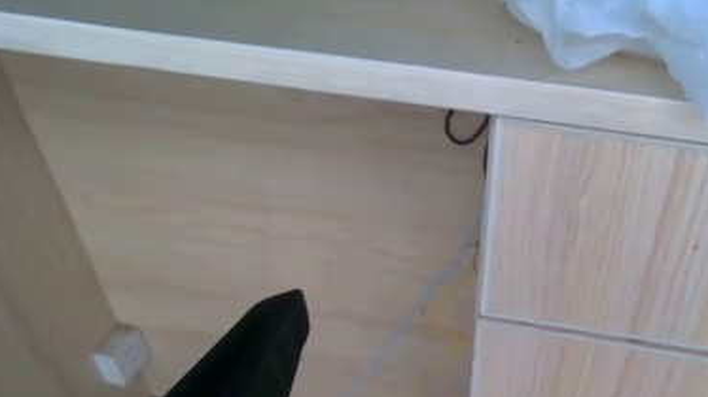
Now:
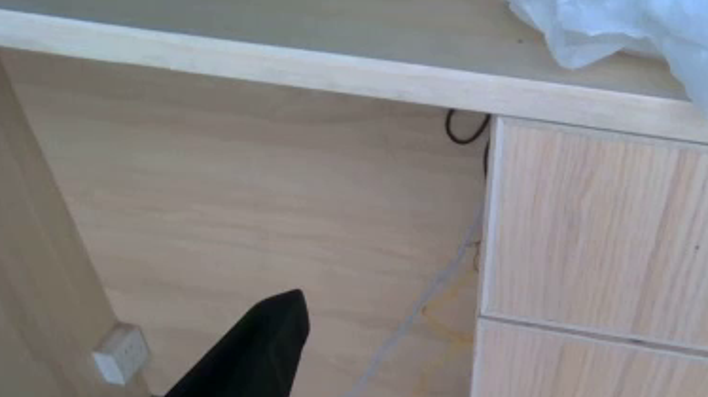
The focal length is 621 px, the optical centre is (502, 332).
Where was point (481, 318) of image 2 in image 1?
[481, 318]
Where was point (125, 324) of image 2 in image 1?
[126, 325]
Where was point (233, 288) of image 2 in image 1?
[233, 289]
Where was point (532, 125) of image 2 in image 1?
[531, 126]
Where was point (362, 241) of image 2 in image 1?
[362, 241]
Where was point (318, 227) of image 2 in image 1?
[318, 228]
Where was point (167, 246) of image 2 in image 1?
[167, 247]
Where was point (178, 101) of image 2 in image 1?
[178, 102]
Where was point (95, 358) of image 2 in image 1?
[96, 359]
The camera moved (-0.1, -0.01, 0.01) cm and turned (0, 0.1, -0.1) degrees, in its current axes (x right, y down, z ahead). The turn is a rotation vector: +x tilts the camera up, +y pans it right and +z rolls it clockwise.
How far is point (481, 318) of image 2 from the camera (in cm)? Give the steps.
Match in image 1: (481, 318)
Lens distortion: small
With the camera's turn undone = (481, 318) rotated by (0, -0.1, 0.1) degrees = (480, 318)
Parallax in x = 480 - 481 = -1 px, too small to triangulate
Depth by eye: about 37.5 cm
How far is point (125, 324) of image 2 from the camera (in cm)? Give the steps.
Match in image 1: (126, 325)
Lens distortion: small
With the camera's turn undone = (126, 325) rotated by (0, -0.1, 0.1) degrees = (125, 324)
Parallax in x = 125 - 125 = 0 px, too small to triangulate
Depth by eye: about 118.1 cm
